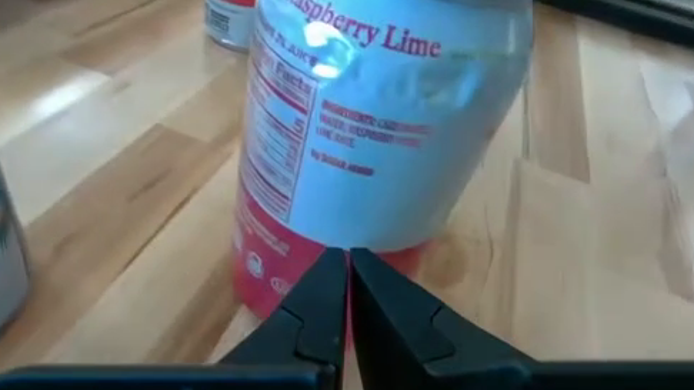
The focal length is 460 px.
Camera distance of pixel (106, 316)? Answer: Roughly 5.9 inches.
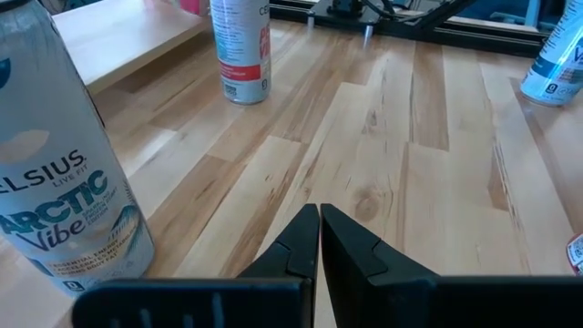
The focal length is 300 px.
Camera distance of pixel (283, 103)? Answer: Roughly 13.6 inches.
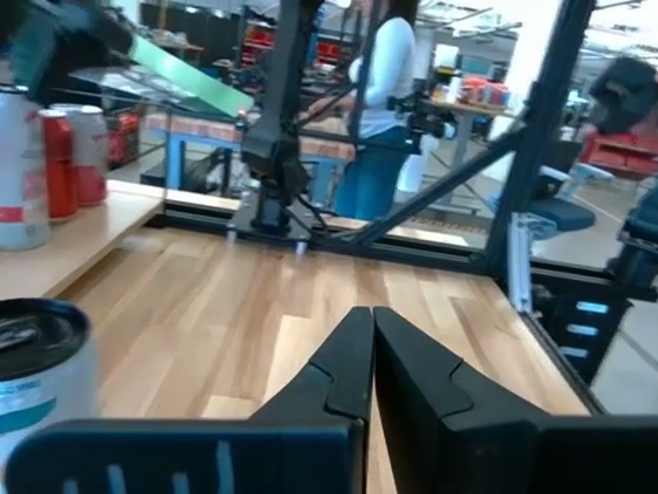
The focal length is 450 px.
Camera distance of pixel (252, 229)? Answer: Roughly 26.9 inches.
